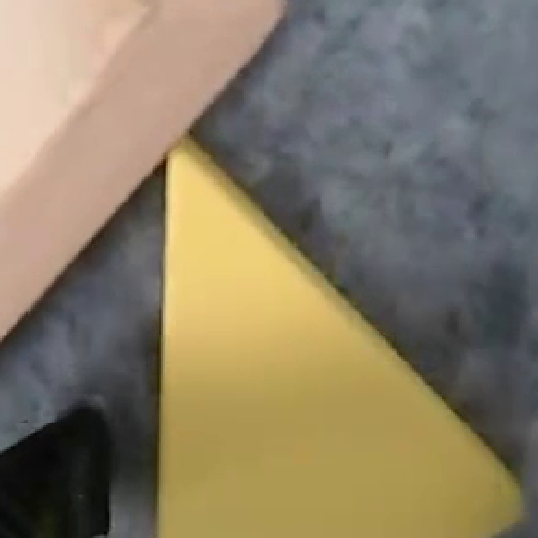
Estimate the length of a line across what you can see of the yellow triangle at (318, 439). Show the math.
Real size ≈ 4.3 cm
Edge pixels: (157, 436), (484, 444)
Apparent size = √((484 - 157)² + (444 - 436)²) = 327 px
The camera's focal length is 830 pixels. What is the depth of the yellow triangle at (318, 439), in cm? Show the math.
Distance from the camera = focal length × real size / apparent size = 830 × 4.3 / 327 = 10.9 cm
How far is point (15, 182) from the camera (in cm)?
9.4
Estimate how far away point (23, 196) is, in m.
0.092
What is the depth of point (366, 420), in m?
0.106
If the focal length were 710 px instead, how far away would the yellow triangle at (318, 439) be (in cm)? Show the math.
Distance from the camera = focal length × real size / apparent size = 710 × 4.3 / 327 = 9.3 cm
